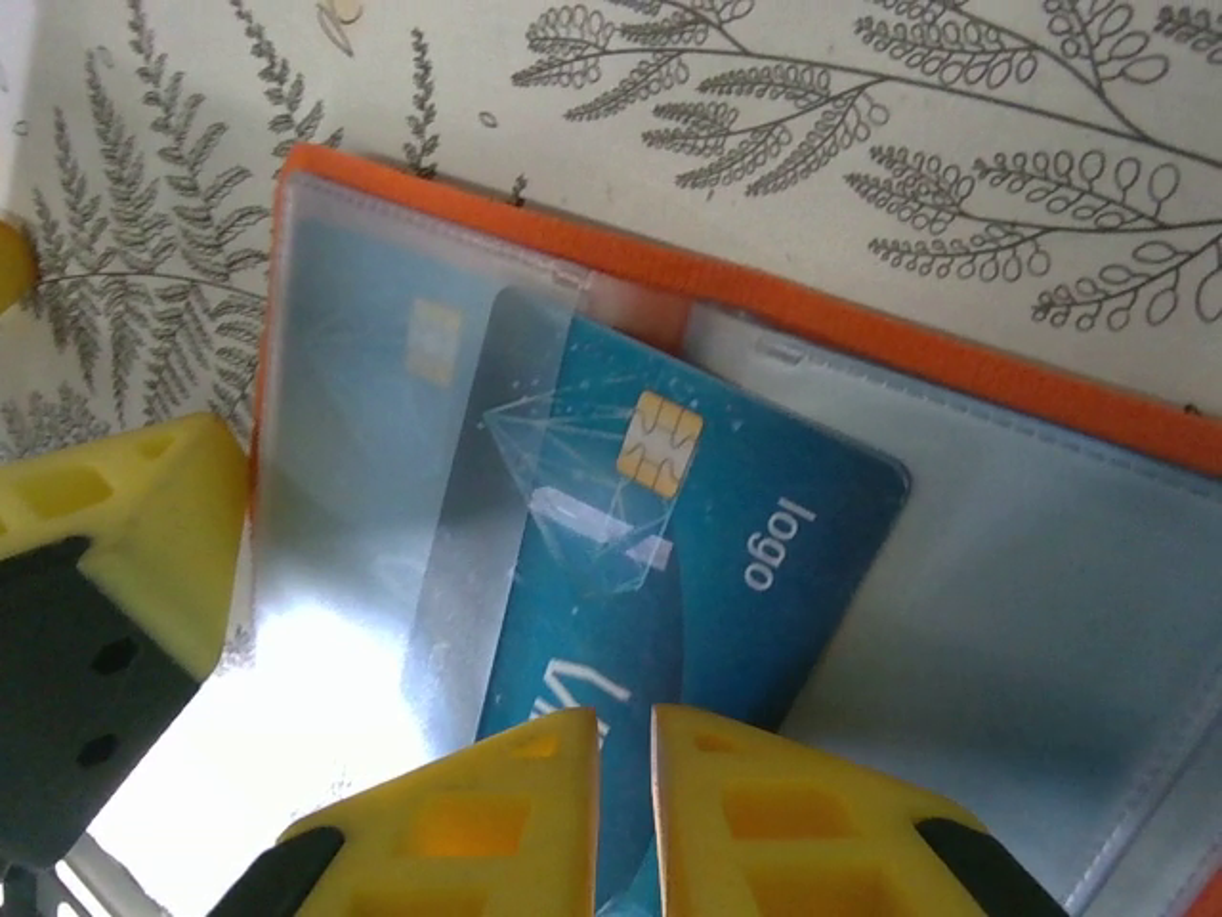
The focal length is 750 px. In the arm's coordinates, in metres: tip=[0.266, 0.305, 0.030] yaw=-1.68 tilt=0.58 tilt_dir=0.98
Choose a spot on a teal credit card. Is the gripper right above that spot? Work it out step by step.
Teal credit card: pixel (745, 575)
Where the gripper would land: (666, 702)
Gap right in the image ≈ 0.011 m
Gap up in the image ≈ 0.019 m
Image right, in the arm's axes = (cos(yaw), sin(yaw)) = (cos(-1.68), sin(-1.68)) = (-0.109, -0.994)
Image up, in the arm's axes = (-sin(yaw), cos(yaw)) = (0.994, -0.109)
Move = gap right * image right + gap up * image up = 0.011 * (-0.109, -0.994) + 0.019 * (0.994, -0.109) = (0.018, -0.013) m
New position = tip + move = (0.266, 0.305) + (0.018, -0.013) = (0.284, 0.292) m
Distance to move = sqrt(0.018^2 + (-0.013)^2) = 0.022 m
Lined up (within 0.02 m)? 0.022 >= 0.02, so no
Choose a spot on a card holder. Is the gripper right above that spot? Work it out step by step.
Card holder: pixel (802, 316)
Where the gripper would land: (666, 702)
Gap right in the image ≈ 0.018 m
Gap up in the image ≈ 0.051 m
Image right, in the arm's axes = (cos(yaw), sin(yaw)) = (cos(-1.68), sin(-1.68)) = (-0.109, -0.994)
Image up, in the arm's axes = (-sin(yaw), cos(yaw)) = (0.994, -0.109)
Move = gap right * image right + gap up * image up = 0.018 * (-0.109, -0.994) + 0.051 * (0.994, -0.109) = (0.049, -0.023) m
New position = tip + move = (0.266, 0.305) + (0.049, -0.023) = (0.315, 0.282) m
Distance to move = sqrt(0.049^2 + (-0.023)^2) = 0.054 m
Lined up (within 0.02 m)? 0.054 >= 0.02, so no
